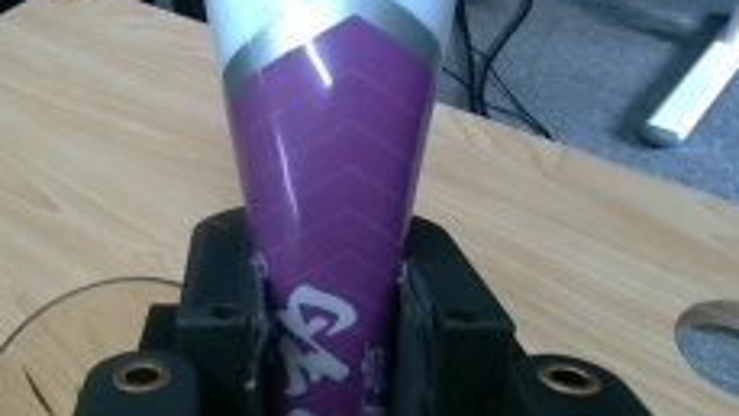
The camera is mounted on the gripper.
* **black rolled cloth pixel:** can't see any black rolled cloth
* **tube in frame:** yes
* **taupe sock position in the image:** no taupe sock in view
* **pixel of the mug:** no mug in view
